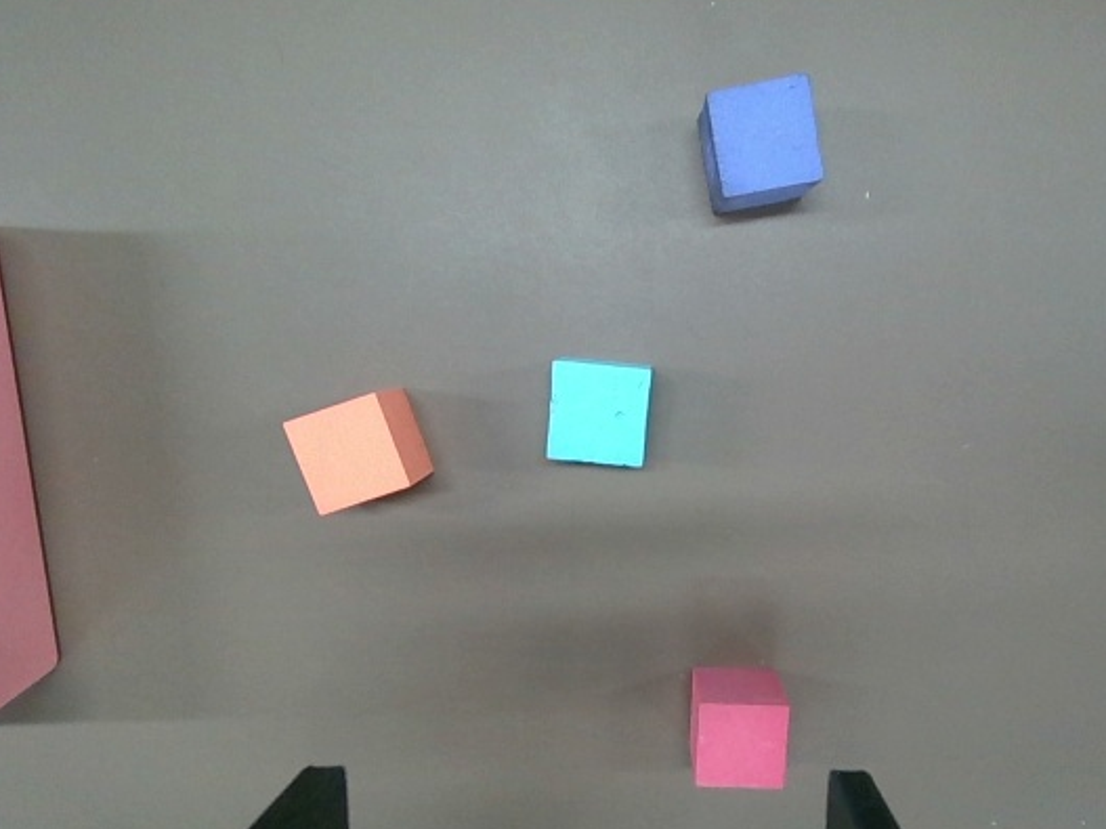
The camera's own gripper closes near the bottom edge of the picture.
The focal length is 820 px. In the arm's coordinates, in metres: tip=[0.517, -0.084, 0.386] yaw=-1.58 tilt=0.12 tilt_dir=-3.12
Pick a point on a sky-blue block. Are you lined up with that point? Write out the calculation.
Sky-blue block: pixel (758, 126)
Going straight down, the gripper lands at: (625, 456)
Gap right in the picture ≈ 0.080 m
Gap up in the picture ≈ 0.196 m
Picture right, in the arm's axes = (cos(yaw), sin(yaw)) = (cos(-1.58), sin(-1.58)) = (-0.009, -1.000)
Picture up, in the arm's axes = (-sin(yaw), cos(yaw)) = (1.000, -0.009)
Move = gap right · picture right + gap up · picture up = 0.080 · (-0.009, -1.000) + 0.196 · (1.000, -0.009) = (0.195, -0.082) m
Goal = tip + move = (0.517, -0.084) + (0.195, -0.082) = (0.712, -0.166) m
Distance to move = √(0.195² + (-0.082)²) = 0.212 m
Lined up (within 0.02 m)? 0.212 ≥ 0.02, so no
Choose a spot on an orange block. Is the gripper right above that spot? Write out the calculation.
Orange block: pixel (357, 450)
Going straight down, the gripper lands at: (625, 456)
Gap right in the picture ≈ -0.157 m
Gap up in the picture ≈ 0.018 m
Picture right, in the arm's axes = (cos(yaw), sin(yaw)) = (cos(-1.58), sin(-1.58)) = (-0.009, -1.000)
Picture up, in the arm's axes = (-sin(yaw), cos(yaw)) = (1.000, -0.009)
Move = gap right · picture right + gap up · picture up = -0.157 · (-0.009, -1.000) + 0.018 · (1.000, -0.009) = (0.019, 0.157) m
Goal = tip + move = (0.517, -0.084) + (0.019, 0.157) = (0.536, 0.073) m
Distance to move = √(0.019² + 0.157²) = 0.158 m
Lined up (within 0.02 m)? 0.158 ≥ 0.02, so no
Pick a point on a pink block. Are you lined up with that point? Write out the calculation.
Pink block: pixel (741, 704)
Going straight down, the gripper lands at: (625, 456)
Gap right in the picture ≈ 0.072 m
Gap up in the picture ≈ -0.151 m
Picture right, in the arm's axes = (cos(yaw), sin(yaw)) = (cos(-1.58), sin(-1.58)) = (-0.009, -1.000)
Picture up, in the arm's axes = (-sin(yaw), cos(yaw)) = (1.000, -0.009)
Move = gap right · picture right + gap up · picture up = 0.072 · (-0.009, -1.000) + (-0.151) · (1.000, -0.009) = (-0.152, -0.071) m
Goal = tip + move = (0.517, -0.084) + (-0.152, -0.071) = (0.365, -0.155) m
Distance to move = √((-0.152)² + (-0.071)²) = 0.168 m
Lined up (within 0.02 m)? 0.168 ≥ 0.02, so no
